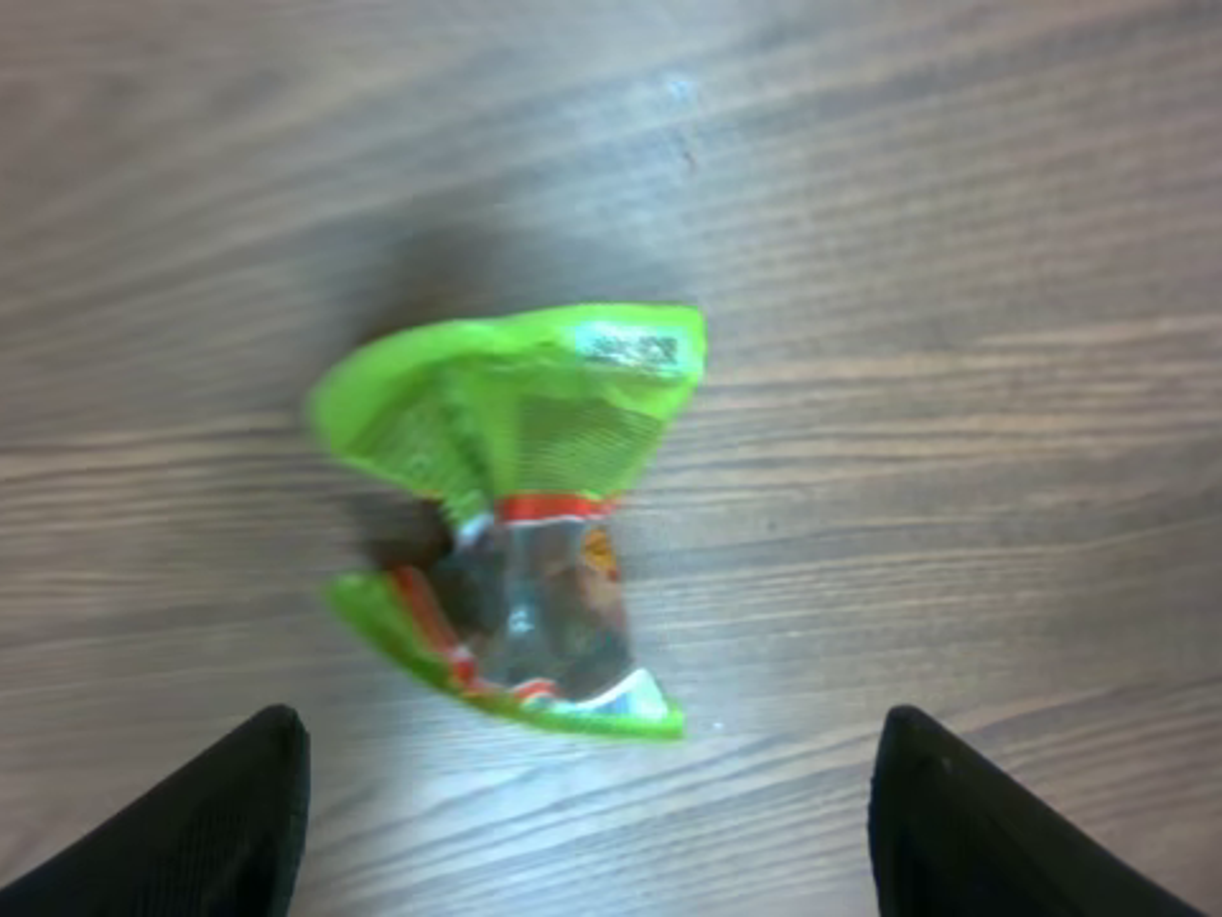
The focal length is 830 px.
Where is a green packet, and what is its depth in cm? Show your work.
Location: (505, 416)
Endpoints: (486, 710), (510, 318)
Span in the image = √((510 − 486)² + (710 − 318)²) = 393 px
True span ≈ 13.3 cm
Depth = focal length × true span / span in the image = 830 × 13.3 / 393 = 28.1 cm
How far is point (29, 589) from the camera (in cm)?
32.2
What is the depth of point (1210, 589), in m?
0.36
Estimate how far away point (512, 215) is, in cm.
30.2
